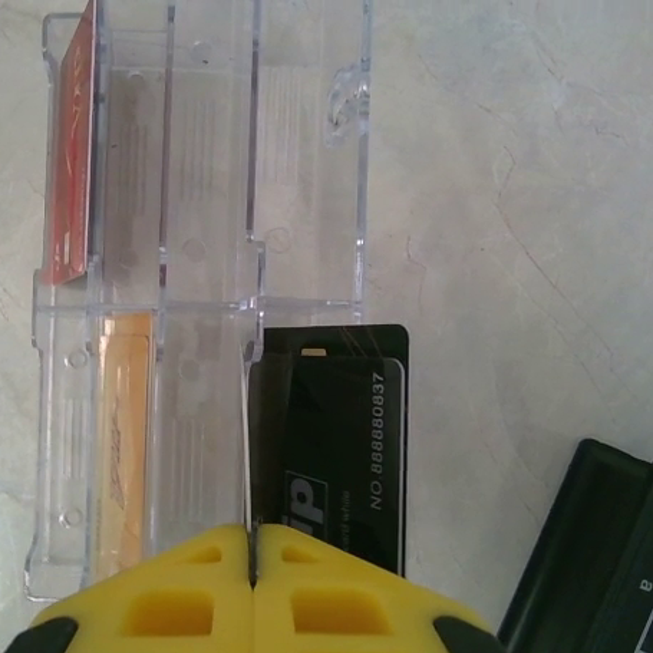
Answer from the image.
Question: Would a 4.3 cm advance of the TCP along its approach vector fall short of the dark board near x=623, y=560?
Answer: Yes.

Question: the dark credit card near x=330, y=445 less than 6 cm from the end effector fingertips
Answer: Yes.

Question: From the wrist cam's point of view, where is the dark board near x=623, y=560 relative to the gripper's aim, horizontally and vertically?
Answer: Jog 11.9 cm to the right and 6.7 cm down.

